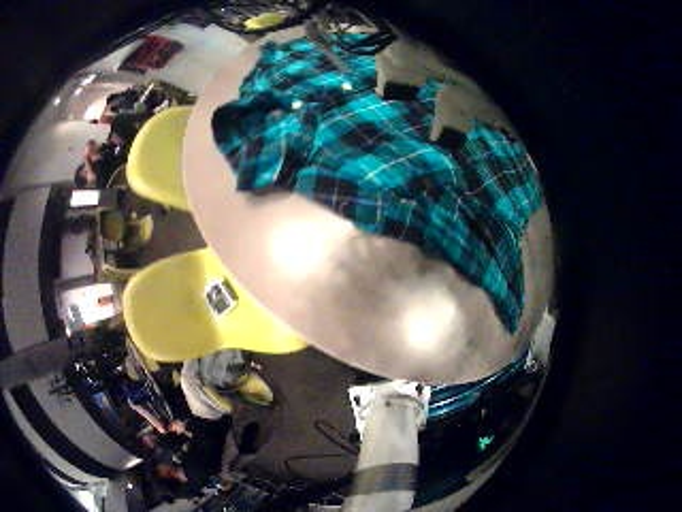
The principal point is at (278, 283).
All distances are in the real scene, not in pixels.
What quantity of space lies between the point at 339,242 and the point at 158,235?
8.434ft

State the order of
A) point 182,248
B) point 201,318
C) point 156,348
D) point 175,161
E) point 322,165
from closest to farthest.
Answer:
point 322,165 → point 175,161 → point 156,348 → point 201,318 → point 182,248

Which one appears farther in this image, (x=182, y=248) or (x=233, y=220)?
(x=182, y=248)

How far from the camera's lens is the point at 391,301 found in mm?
135

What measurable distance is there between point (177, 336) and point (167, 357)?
105mm

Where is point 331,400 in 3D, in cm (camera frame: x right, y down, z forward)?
(42.4, 92.1, 105.1)

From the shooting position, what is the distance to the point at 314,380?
110.4 cm

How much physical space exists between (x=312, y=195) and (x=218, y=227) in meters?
0.146

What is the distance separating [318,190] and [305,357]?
118.0cm

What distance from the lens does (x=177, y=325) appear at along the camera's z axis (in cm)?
63.0

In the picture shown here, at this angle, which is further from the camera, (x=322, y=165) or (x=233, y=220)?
(x=233, y=220)

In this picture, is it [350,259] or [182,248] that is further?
[182,248]

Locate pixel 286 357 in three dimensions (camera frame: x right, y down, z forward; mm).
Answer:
(70, 581, 1189)

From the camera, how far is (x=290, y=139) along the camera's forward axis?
123 millimetres

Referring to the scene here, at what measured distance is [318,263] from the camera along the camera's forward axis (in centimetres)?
16.3

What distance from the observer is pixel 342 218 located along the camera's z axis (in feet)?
0.474

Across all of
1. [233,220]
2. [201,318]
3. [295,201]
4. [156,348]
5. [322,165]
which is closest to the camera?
[322,165]

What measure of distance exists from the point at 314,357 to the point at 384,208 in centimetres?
115.4

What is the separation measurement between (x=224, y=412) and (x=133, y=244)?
8.683 ft

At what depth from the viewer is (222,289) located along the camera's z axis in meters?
0.662

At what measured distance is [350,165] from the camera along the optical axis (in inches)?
4.33

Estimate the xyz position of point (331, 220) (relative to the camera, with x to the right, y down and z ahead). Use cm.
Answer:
(5.4, -6.4, 14.9)

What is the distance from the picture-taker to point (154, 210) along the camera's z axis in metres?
1.926
